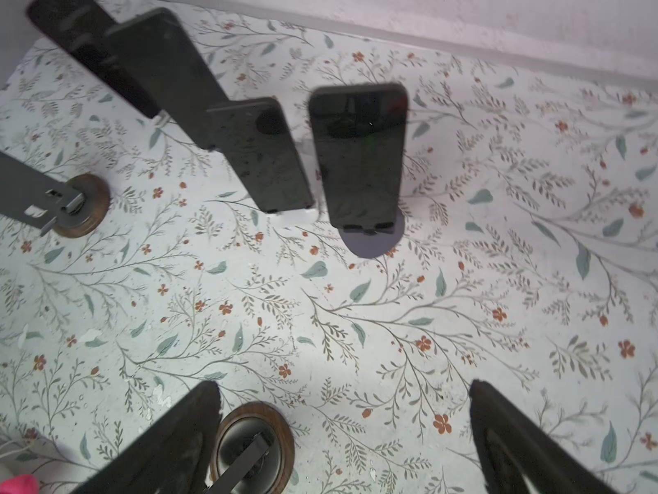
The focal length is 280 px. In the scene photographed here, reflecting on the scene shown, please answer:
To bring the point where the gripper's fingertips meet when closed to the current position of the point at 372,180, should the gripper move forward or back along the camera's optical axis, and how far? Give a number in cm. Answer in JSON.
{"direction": "forward", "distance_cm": 14.6}

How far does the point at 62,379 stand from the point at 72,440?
0.069 m

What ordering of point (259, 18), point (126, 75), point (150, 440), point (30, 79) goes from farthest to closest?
point (30, 79) → point (259, 18) → point (126, 75) → point (150, 440)

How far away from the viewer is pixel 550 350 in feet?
0.936

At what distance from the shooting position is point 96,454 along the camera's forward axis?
34.4cm

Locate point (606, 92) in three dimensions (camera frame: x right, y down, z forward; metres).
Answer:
(0.370, -0.193, 0.338)

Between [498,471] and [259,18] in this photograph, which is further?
[259,18]

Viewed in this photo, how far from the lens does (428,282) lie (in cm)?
32.3

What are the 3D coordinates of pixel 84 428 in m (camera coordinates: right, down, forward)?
(-0.290, 0.202, 0.354)

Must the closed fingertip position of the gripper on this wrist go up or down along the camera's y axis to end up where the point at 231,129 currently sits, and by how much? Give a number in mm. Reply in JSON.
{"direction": "up", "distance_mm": 146}

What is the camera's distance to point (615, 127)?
0.326 m

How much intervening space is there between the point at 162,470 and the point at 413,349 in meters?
0.279

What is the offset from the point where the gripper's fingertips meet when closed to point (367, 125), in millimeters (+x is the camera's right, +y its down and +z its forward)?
(23, -130, 101)

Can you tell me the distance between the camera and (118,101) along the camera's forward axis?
1.555 feet

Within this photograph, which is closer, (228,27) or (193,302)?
(193,302)

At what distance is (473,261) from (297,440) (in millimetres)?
275

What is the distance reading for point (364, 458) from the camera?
29.3cm

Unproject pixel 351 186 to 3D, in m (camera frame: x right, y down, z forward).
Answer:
(0.022, -0.052, 0.249)

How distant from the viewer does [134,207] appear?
1.370 feet

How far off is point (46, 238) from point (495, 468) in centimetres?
58.3

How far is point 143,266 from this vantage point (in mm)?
392

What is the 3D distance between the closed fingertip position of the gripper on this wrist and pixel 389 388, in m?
0.238

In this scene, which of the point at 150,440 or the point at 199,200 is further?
the point at 199,200

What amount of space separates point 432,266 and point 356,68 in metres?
0.302

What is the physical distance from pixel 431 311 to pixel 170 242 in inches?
13.91

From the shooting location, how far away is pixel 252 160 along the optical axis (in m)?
0.282

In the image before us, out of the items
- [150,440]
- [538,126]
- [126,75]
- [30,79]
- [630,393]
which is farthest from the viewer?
[30,79]
